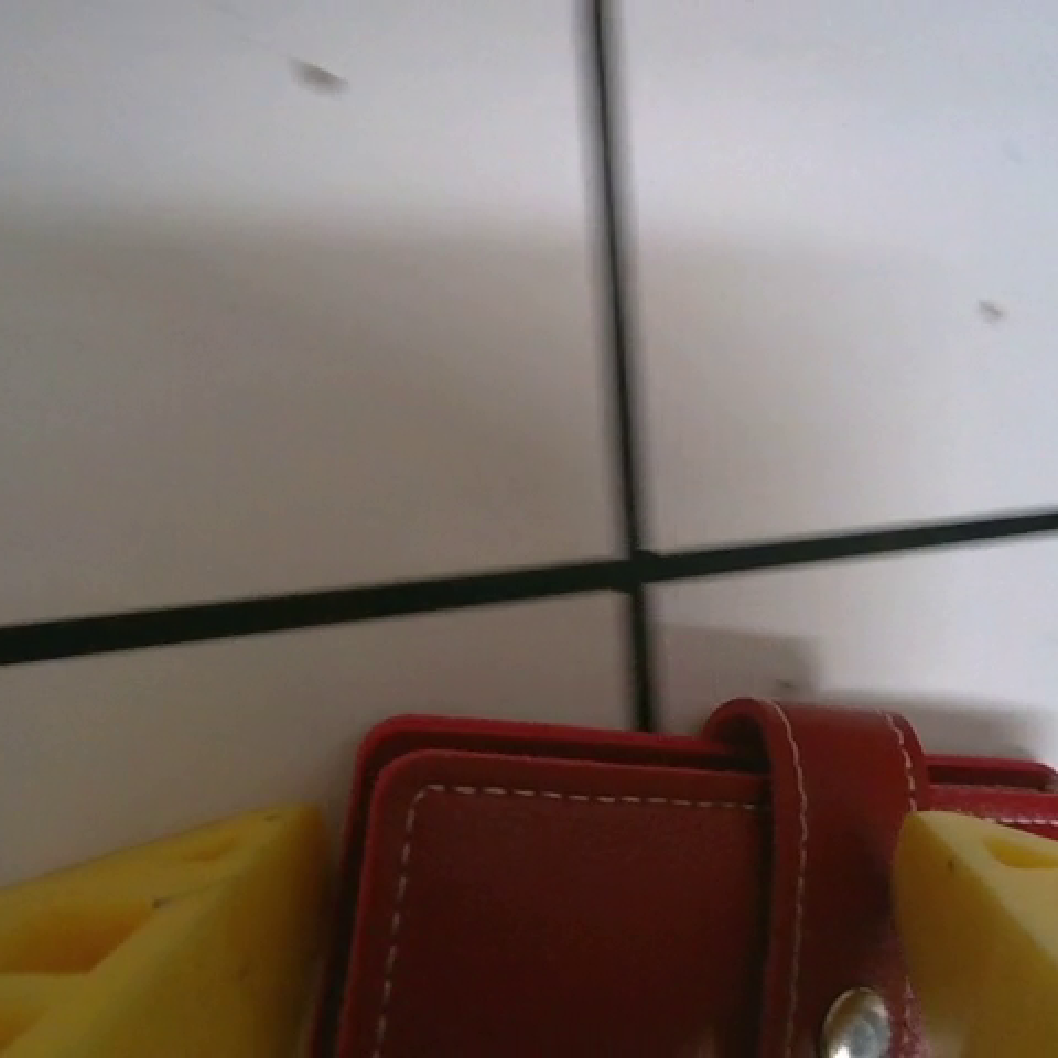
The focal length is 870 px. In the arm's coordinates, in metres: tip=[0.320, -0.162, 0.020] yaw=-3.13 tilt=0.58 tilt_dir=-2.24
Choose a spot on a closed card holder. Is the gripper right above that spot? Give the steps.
Closed card holder: at (560, 926)
Going straight down, the gripper lands at: (612, 851)
Gap right in the picture ≈ -0.008 m
Gap up in the picture ≈ -0.005 m
Picture right, in the arm's axes = (cos(yaw), sin(yaw)) = (cos(-3.13), sin(-3.13)) = (-1.000, -0.012)
Picture up, in the arm's axes = (-sin(yaw), cos(yaw)) = (0.012, -1.000)
Move = gap right * picture right + gap up * picture up = -0.008 * (-1.000, -0.012) + (-0.005) * (0.012, -1.000) = (0.008, 0.005) m
Goal = tip + move = (0.320, -0.162) + (0.008, 0.005) = (0.328, -0.157) m
Distance to move = sqrt(0.008^2 + 0.005^2) = 0.009 m
Lined up (within 0.02 m)? 0.009 < 0.02, so yes
